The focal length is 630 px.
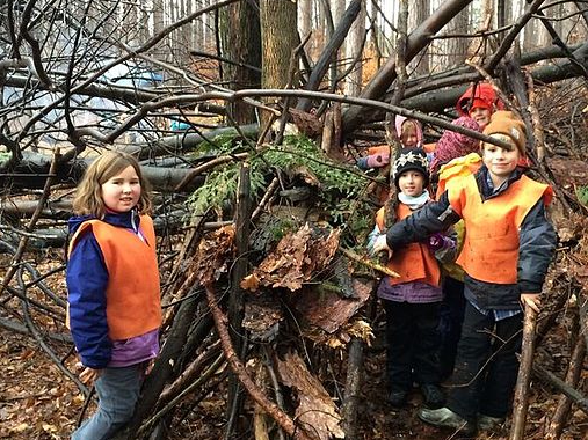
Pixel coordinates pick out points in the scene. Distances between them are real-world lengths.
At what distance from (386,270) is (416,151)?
3.16 feet

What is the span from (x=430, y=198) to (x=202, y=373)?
1.84 m

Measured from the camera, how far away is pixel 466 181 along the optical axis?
12.0 ft

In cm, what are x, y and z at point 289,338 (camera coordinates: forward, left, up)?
(366, 2, -68)

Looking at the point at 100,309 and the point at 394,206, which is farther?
the point at 394,206

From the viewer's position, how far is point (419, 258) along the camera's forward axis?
12.7 ft

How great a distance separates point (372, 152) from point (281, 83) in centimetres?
118

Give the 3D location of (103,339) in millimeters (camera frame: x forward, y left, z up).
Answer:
(3203, 940, -593)

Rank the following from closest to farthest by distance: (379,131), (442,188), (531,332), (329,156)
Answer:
(531,332) → (442,188) → (329,156) → (379,131)

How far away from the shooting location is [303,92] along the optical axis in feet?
10.1

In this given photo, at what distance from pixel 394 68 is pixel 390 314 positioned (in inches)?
80.1

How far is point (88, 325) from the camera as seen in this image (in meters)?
3.17

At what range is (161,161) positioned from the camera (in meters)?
5.69

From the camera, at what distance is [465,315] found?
3792 millimetres

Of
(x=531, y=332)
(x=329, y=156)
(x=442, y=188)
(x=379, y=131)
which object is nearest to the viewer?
(x=531, y=332)

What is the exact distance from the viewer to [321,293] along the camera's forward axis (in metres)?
3.60

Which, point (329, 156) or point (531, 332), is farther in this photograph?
point (329, 156)

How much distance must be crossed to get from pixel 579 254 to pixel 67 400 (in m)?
3.58

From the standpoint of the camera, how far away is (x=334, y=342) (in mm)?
3353

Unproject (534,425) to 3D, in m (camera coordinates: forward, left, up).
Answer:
(3.78, -1.45, -1.24)

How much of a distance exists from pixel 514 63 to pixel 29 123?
138 inches

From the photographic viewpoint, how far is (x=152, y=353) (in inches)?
137
